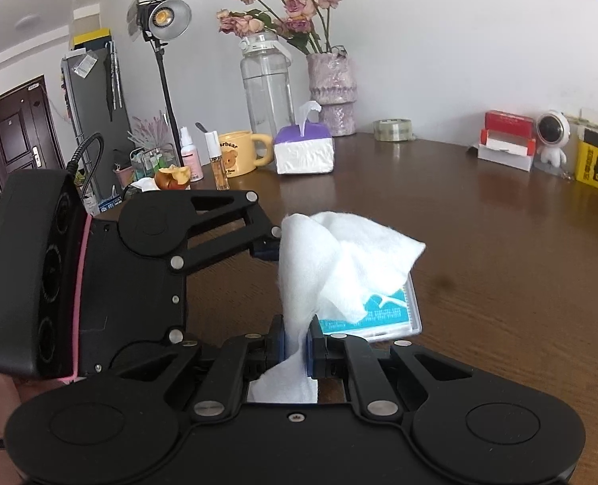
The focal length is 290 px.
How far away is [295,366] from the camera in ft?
0.35

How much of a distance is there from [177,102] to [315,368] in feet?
5.59

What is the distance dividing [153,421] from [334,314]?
10.0cm

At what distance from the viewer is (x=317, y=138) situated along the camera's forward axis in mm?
470

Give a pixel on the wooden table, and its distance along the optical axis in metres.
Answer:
(498, 248), 0.260 metres

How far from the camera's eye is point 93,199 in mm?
2433

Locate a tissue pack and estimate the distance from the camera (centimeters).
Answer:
(304, 152), 48.1 centimeters

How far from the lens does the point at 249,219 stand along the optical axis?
6.98 inches

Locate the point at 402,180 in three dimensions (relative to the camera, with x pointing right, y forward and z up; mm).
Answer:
(164, 442, 98)

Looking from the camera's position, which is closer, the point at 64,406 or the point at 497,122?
the point at 64,406

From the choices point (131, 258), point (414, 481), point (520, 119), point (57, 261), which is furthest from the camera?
point (520, 119)

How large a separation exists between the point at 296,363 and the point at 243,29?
0.77m

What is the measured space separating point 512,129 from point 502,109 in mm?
118

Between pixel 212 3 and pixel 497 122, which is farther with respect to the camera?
pixel 212 3

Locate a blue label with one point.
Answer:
(395, 312)

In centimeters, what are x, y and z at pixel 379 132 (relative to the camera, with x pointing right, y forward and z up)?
(19.8, 68.4, 27.3)

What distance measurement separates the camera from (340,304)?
0.447ft

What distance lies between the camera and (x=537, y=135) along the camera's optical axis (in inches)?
17.08

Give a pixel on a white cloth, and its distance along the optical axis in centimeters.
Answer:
(338, 258), 14.5 centimeters

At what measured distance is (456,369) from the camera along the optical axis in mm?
69

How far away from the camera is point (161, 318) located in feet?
0.42
